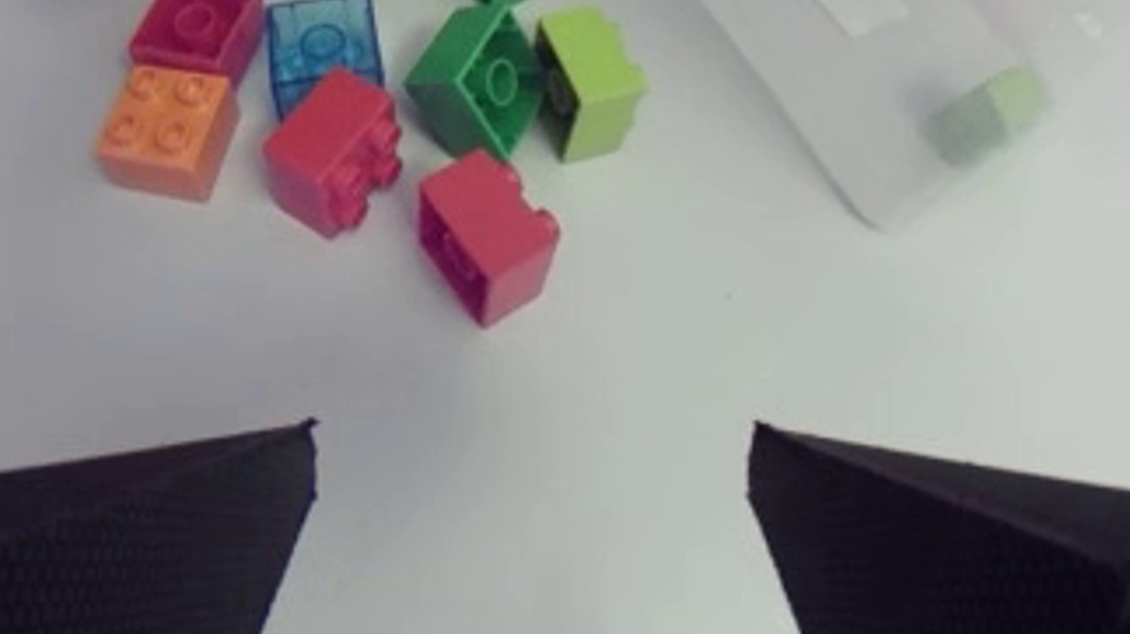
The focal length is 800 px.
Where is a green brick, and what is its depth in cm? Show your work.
Pixel: (477, 75)
Edge pixels: (440, 141), (519, 30)
Size in pixels = √((519 - 440)² + (141 - 30)²) = 136 px
Physical size ≈ 3.9 cm
Distance from the camera = focal length · physical size / size in pixels = 800 · 3.9 / 136 = 22.9 cm
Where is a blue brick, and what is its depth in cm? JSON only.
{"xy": [320, 29], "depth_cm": 21.9}
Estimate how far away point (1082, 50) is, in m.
0.261
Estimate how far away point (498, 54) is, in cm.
22.5
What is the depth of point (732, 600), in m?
0.184
